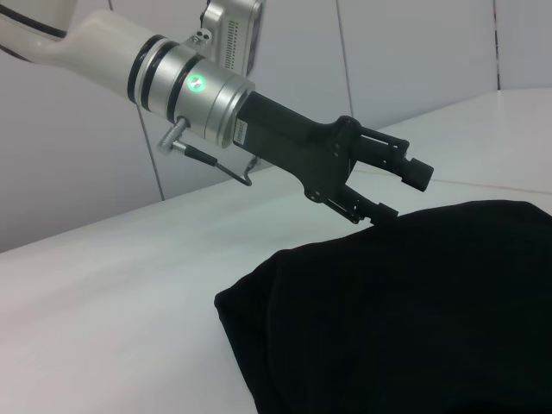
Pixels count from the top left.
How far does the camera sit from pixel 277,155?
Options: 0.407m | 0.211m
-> 0.407m
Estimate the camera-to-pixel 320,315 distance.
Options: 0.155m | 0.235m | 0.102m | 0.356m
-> 0.356m
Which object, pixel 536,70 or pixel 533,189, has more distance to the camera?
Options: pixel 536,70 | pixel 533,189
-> pixel 536,70
